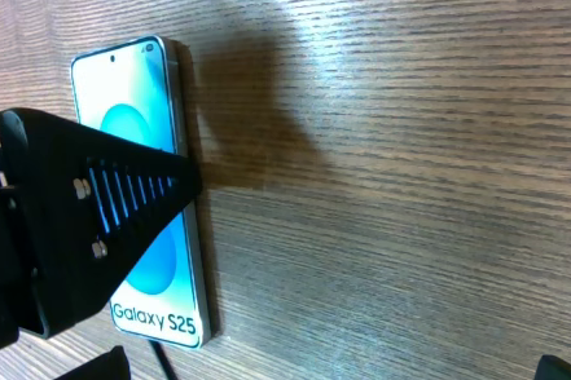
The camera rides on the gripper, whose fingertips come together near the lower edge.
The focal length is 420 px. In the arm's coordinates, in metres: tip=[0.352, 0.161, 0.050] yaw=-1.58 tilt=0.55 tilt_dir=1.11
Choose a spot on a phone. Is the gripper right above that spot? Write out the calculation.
Phone: pixel (123, 75)
Spot straight below the gripper: (415, 291)
Offset right in the picture ~ -0.138 m
Offset up in the picture ~ 0.081 m
Picture right, in the arm's axes = (cos(yaw), sin(yaw)) = (cos(-1.58), sin(-1.58)) = (-0.009, -1.000)
Picture up, in the arm's axes = (-sin(yaw), cos(yaw)) = (1.000, -0.009)
Move = offset right * picture right + offset up * picture up = -0.138 * (-0.009, -1.000) + 0.081 * (1.000, -0.009) = (0.082, 0.137) m
New position = tip + move = (0.352, 0.161) + (0.082, 0.137) = (0.434, 0.298) m
Length of the move = sqrt(0.082**2 + 0.137**2) = 0.160 m
Lined up (within 0.02 m)? 0.160 >= 0.02, so no
